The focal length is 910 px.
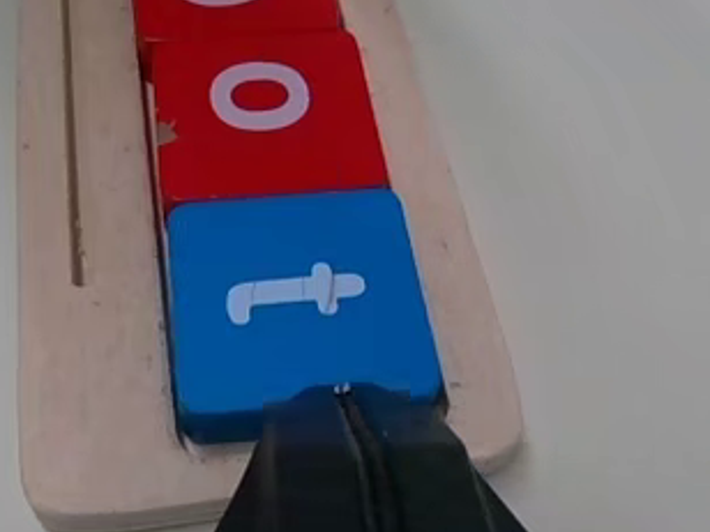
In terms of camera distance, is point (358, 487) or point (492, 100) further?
point (492, 100)

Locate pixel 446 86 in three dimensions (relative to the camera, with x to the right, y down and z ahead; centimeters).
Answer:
(1.4, -2.9, 15.2)

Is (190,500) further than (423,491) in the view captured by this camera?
Yes

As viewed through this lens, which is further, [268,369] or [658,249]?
[658,249]

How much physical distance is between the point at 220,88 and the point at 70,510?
64 millimetres

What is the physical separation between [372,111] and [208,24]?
0.030 metres

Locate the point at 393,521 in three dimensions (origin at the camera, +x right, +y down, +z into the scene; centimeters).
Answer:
(0.3, 1.9, 6.8)

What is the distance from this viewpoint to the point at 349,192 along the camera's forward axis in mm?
125

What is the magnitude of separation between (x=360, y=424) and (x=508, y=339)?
4.8 cm

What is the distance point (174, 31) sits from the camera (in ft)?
0.459

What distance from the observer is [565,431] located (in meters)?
0.119

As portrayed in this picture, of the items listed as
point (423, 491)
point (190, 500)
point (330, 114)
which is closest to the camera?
point (423, 491)

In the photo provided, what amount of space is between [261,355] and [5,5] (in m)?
0.085

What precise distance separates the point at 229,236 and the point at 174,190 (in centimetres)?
1.1

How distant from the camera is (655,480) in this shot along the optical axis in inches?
4.58

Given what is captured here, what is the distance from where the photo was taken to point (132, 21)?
146mm

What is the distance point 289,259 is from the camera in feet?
0.387

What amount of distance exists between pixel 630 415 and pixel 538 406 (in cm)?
1.2

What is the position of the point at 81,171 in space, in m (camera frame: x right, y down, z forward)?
(-0.040, -0.014, 0.130)

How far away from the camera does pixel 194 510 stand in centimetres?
10.5

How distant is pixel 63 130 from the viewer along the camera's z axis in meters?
0.133

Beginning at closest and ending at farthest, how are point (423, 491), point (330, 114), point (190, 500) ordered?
point (423, 491) → point (190, 500) → point (330, 114)

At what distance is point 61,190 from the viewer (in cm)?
12.8
